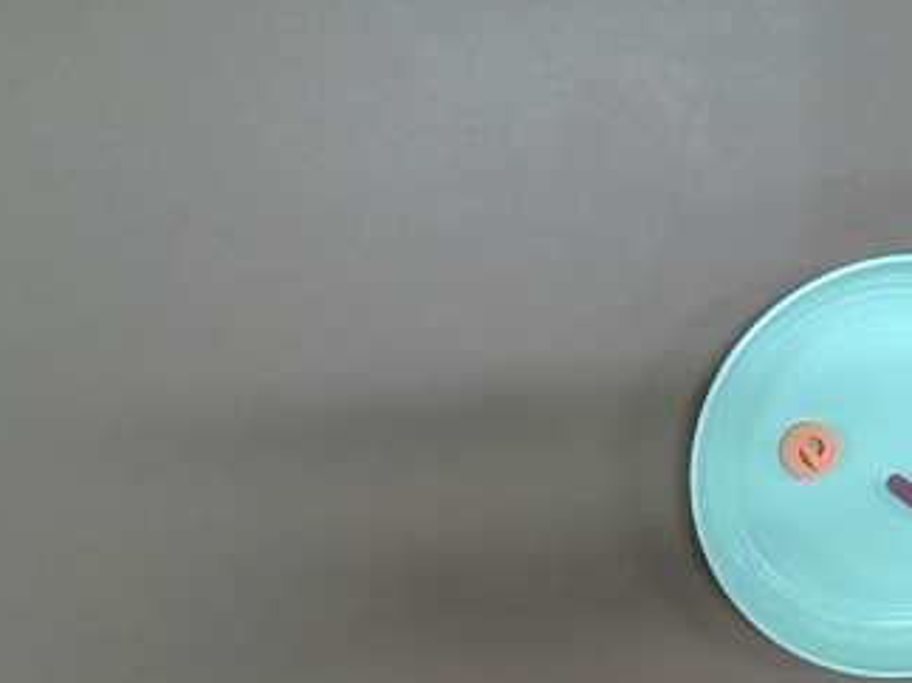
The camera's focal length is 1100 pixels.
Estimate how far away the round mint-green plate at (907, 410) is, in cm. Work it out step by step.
Real span ≈ 19.7 cm
Endpoints: (907, 255), (907, 675)
Span in pixels = 675 - 255 = 420 px
Distance = focal length * real span / span in pixels = 1100 * 19.7 / 420 = 51.6 cm
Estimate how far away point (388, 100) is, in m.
0.49
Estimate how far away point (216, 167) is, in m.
0.49
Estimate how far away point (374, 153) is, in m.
0.49
